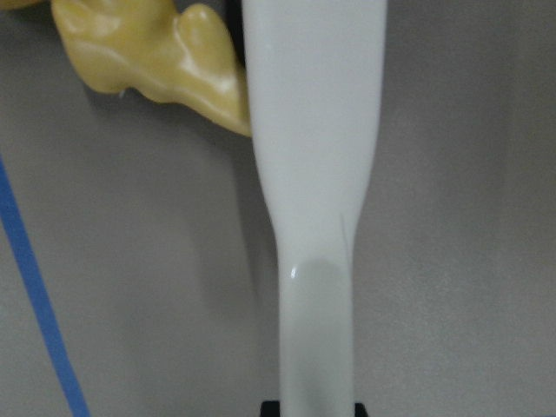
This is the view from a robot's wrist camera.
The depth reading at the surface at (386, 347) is 8.0 inches.
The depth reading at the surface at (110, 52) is 5.2 inches.
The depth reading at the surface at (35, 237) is 7.3 inches.
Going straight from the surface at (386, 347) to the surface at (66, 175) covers 6.8 inches.
